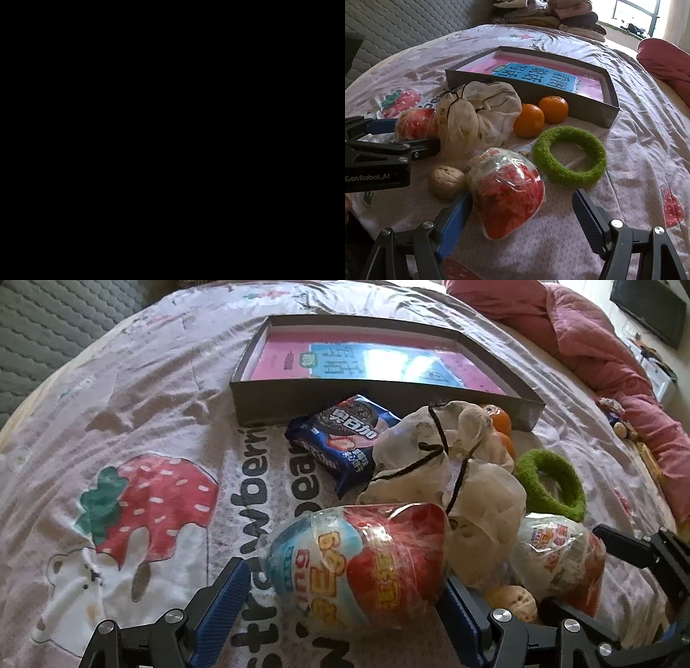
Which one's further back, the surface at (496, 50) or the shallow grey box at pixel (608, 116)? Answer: surface at (496, 50)
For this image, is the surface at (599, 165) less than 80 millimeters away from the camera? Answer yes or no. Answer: No
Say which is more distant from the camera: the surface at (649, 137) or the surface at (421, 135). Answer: surface at (649, 137)
